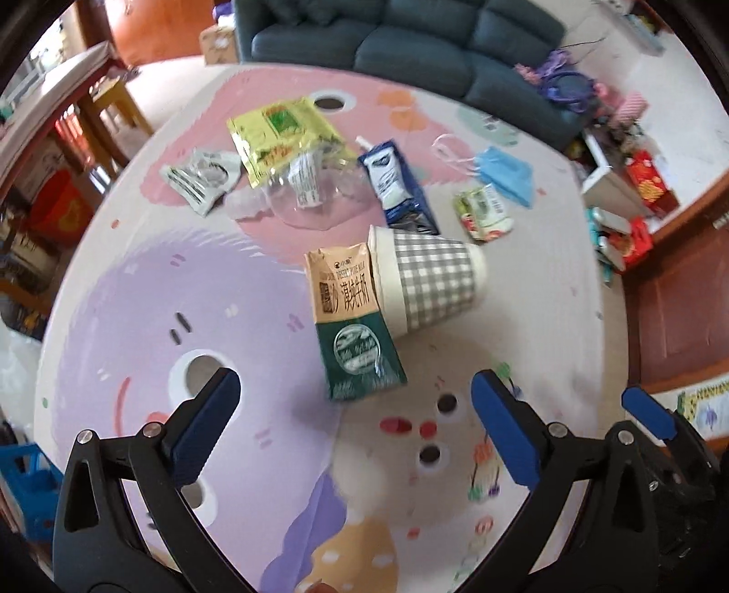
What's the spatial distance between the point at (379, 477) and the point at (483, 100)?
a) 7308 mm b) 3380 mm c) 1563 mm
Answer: c
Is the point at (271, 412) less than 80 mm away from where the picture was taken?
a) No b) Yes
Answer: a
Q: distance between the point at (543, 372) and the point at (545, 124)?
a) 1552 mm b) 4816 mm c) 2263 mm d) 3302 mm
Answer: a
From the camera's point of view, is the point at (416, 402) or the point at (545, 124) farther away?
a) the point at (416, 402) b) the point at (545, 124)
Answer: b
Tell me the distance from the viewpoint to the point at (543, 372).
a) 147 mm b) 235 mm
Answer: b
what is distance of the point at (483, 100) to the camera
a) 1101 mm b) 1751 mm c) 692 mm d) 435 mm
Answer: a
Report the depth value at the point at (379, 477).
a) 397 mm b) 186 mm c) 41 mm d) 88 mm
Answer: b
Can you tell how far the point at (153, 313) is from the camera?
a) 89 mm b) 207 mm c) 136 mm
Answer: b
